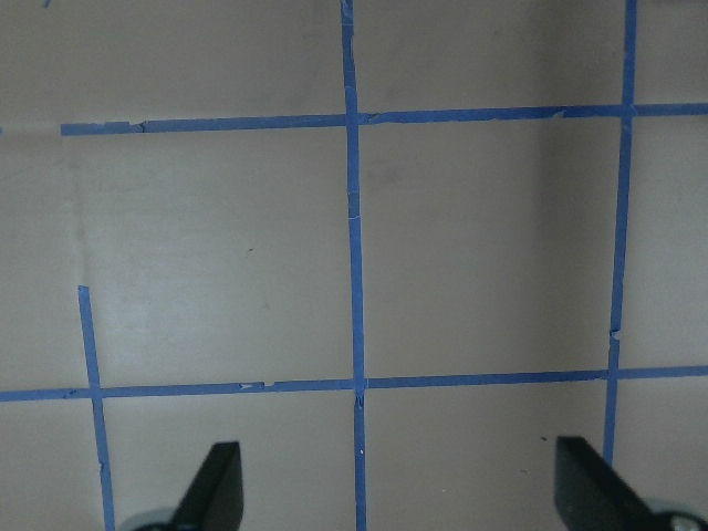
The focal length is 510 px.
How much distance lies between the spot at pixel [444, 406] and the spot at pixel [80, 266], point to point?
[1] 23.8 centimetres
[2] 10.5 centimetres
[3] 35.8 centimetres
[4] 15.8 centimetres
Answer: [3] 35.8 centimetres
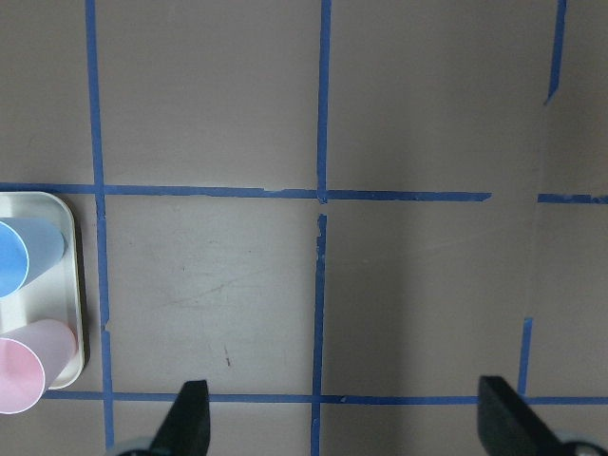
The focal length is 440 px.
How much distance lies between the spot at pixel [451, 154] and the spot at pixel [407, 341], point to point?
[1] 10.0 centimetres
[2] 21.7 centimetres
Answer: [2] 21.7 centimetres
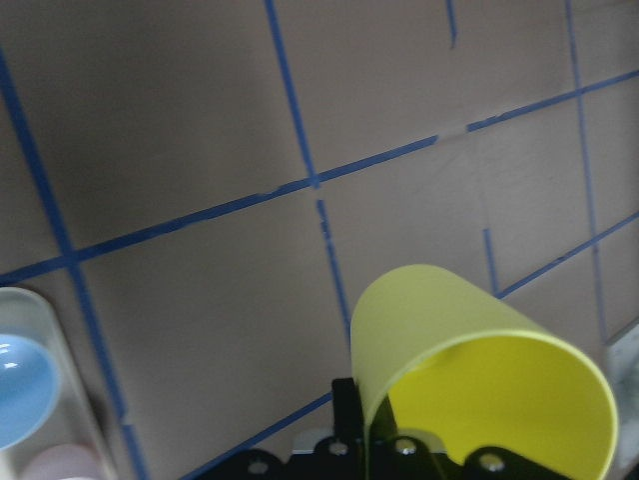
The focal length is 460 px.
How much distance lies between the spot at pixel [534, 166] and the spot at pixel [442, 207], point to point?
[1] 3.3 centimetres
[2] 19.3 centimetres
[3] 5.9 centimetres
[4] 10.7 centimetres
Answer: [2] 19.3 centimetres
